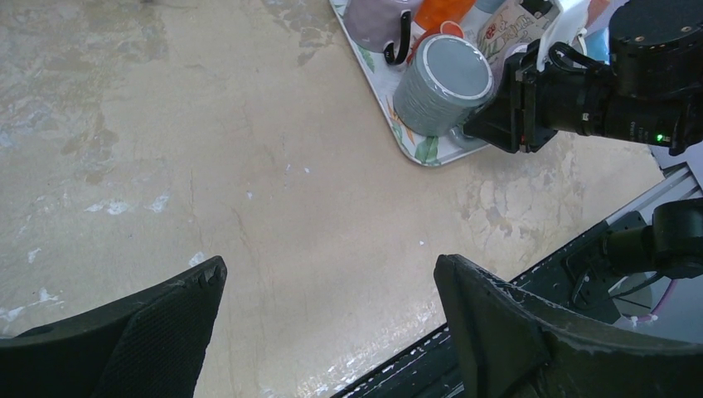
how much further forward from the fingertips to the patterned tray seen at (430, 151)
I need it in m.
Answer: 0.289 m
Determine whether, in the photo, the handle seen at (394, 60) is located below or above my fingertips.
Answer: Above
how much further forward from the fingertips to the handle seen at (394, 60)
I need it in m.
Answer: 0.375 m
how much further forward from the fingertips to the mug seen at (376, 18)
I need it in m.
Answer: 0.379 m
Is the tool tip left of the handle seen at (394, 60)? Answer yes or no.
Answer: Yes
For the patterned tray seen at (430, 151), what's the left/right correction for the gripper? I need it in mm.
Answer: 107 mm right
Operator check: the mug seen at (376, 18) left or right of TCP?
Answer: Right
